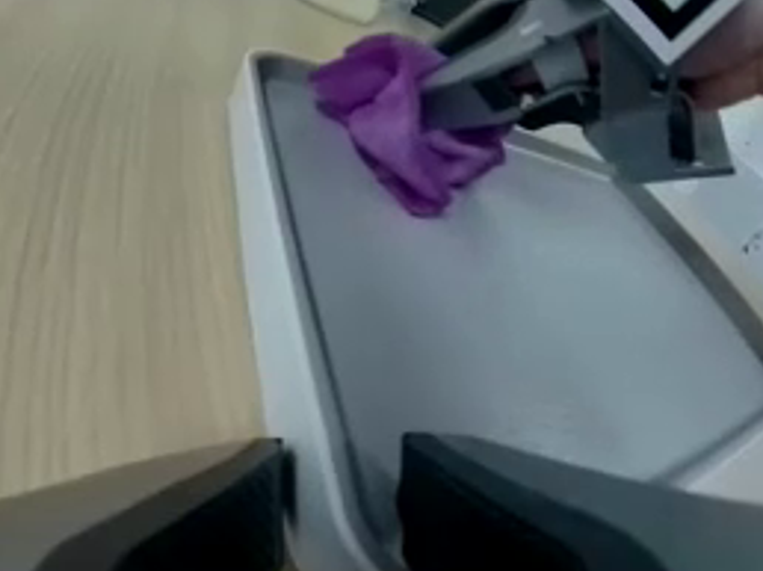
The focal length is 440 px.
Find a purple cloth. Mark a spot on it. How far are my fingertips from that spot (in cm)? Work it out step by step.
Where the fingertips would meet: at (374, 437), depth ~ 11.0 cm
Purple cloth: at (374, 87), depth ~ 22.4 cm
Ahead = object depth - fingertip depth = 22.4 - 11.0 = 11.4 cm
Right of the fingertips ~ 0.8 cm
Down from the fingertips ~ -12.9 cm
Distance = sqrt(ahead**2 + right**2 + down**2) = sqrt(11.4**2 + 0.8**2 + (-12.9)**2) = 17.2 cm
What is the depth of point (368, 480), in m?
0.110
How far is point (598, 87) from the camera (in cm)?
17.9
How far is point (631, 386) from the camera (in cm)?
15.0
